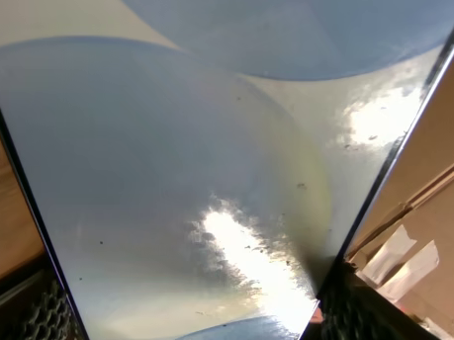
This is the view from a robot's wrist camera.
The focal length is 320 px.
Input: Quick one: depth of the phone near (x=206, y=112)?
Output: Approx. 62 mm
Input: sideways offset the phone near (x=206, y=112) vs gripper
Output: 5 mm right
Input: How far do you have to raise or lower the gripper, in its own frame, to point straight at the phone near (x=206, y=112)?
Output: 55 mm up
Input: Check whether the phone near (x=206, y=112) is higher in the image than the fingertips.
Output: Yes
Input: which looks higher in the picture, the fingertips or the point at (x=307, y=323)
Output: The fingertips
